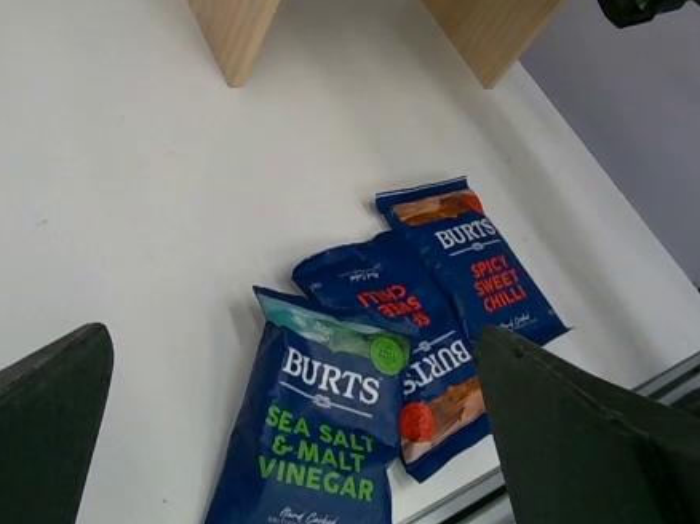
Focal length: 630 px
[request] camera to the spot at pixel <285, 103> distance pls
(in cm)
[reply] ~64 centimeters.
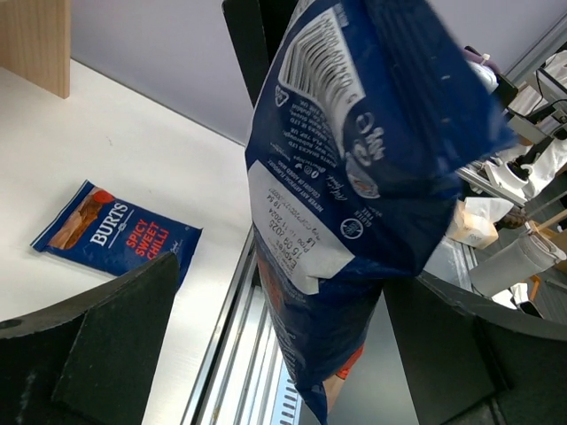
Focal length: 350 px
[request] camera to the spot at pixel <176, 79> distance pls
(in cm)
[reply] ~79 centimeters.
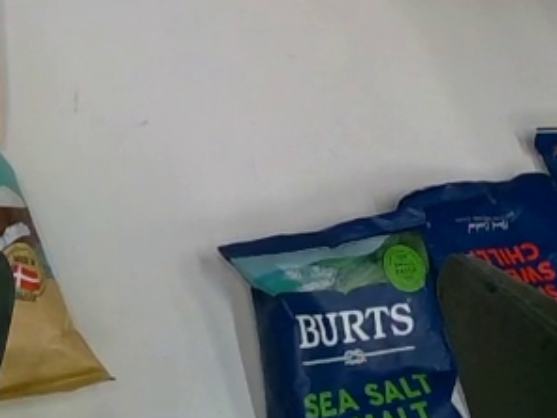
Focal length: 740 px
[request] camera to the spot at pixel <32, 257> distance pls
(in cm)
[reply] ~37 centimeters.
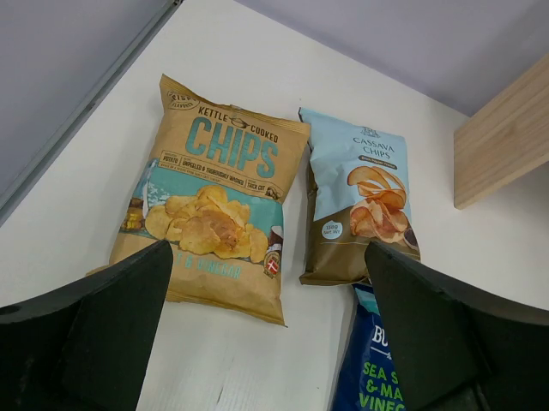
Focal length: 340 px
[request] camera to the spot at pixel <112, 62> distance pls
(in cm)
[reply] ~52 centimeters.
